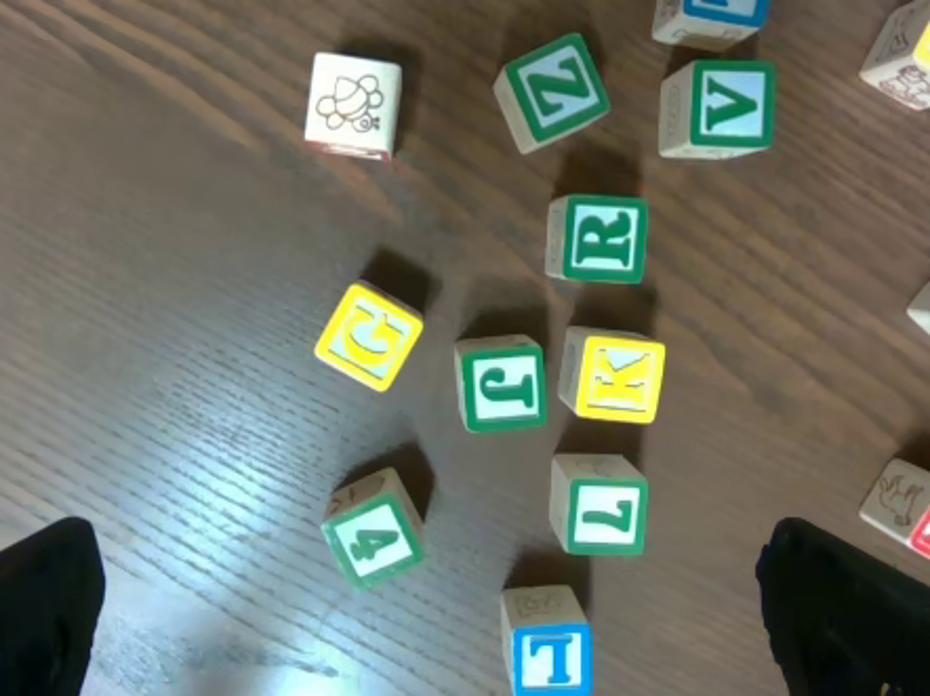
- the yellow cube at (371, 331) breadth: 3.0 cm.
